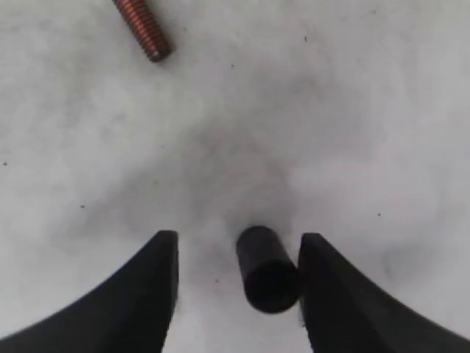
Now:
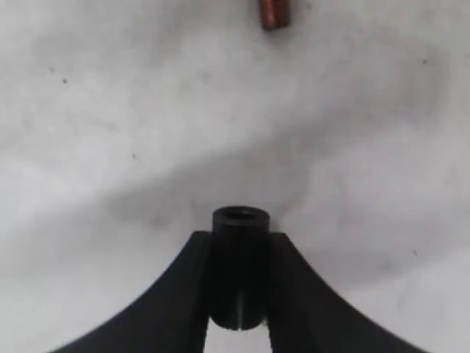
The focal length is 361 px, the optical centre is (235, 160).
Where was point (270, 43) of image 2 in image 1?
[163, 70]
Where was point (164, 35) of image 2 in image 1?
[73, 96]
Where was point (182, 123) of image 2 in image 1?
[114, 163]
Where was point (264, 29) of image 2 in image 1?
[152, 61]
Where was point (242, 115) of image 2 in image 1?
[163, 138]
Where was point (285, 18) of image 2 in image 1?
[163, 46]
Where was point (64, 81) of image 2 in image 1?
[5, 164]
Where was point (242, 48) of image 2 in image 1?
[141, 83]
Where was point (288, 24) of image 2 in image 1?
[172, 50]
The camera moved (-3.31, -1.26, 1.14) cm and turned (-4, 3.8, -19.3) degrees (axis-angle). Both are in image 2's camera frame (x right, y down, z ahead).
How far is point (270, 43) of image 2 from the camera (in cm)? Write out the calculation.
In image 1: (163, 70)
Lens distortion: small
With the camera's turn undone = (163, 70) rotated by (4, -3.8, 19.3) degrees = (176, 18)
Parallax in x = 176 - 270 = -94 px
Pixels from centre = 176 - 235 = -59 px
Depth = (focal length · move right - pixels from centre · move ahead) / parallax = (361 · (-3.31) - (-59) · 1.14) / (-94) = (-1194.91 - (-67.26)) / (-94) = -1127.65 / (-94) = 12.0 cm
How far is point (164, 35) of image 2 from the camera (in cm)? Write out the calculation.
In image 1: (73, 96)
Lens distortion: small
With the camera's turn undone = (73, 96) rotated by (4, -3.8, 19.3) degrees = (77, 11)
Parallax in x = 77 - 164 = -87 px
Pixels from centre = 77 - 235 = -158 px
Depth = (focal length · move right - pixels from centre · move ahead) / parallax = (361 · (-3.31) - (-158) · 1.14) / (-87) = (-1194.91 - (-180.12)) / (-87) = -1014.79 / (-87) = 11.7 cm
